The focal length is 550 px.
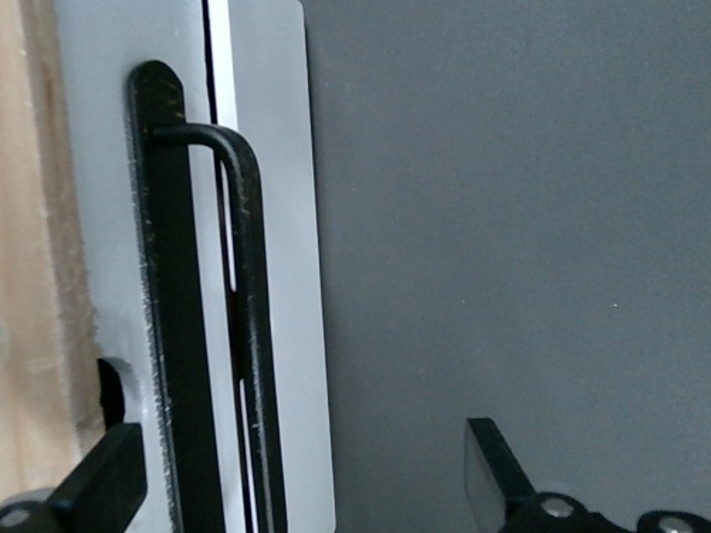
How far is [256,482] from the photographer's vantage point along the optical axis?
19.8 cm

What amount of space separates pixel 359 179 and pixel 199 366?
0.164 m

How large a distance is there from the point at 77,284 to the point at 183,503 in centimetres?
9.7

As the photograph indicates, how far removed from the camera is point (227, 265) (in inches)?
8.64

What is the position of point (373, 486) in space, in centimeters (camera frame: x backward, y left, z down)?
(-36.4, -1.2, 14.4)

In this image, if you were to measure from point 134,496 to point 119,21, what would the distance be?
13.7cm

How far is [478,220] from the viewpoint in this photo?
0.317 meters

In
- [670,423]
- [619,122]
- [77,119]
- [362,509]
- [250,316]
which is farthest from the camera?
[362,509]

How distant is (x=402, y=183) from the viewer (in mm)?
322

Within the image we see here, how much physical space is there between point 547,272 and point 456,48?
13.5 cm

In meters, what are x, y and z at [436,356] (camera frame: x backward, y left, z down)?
(-0.338, -0.049, 0.055)

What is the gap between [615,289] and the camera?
1.013ft

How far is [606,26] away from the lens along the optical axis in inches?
11.15

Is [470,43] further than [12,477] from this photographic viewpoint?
Yes

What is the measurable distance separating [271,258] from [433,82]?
5.46 inches

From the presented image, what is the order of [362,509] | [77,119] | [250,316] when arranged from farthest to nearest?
[362,509] > [250,316] > [77,119]

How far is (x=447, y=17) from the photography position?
0.980 feet

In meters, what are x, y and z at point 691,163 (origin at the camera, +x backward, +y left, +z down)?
(-0.288, -0.175, -0.054)

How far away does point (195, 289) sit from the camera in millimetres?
199

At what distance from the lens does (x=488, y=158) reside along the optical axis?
0.309 metres

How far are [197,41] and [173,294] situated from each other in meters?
0.099

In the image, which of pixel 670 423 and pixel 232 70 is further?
pixel 670 423
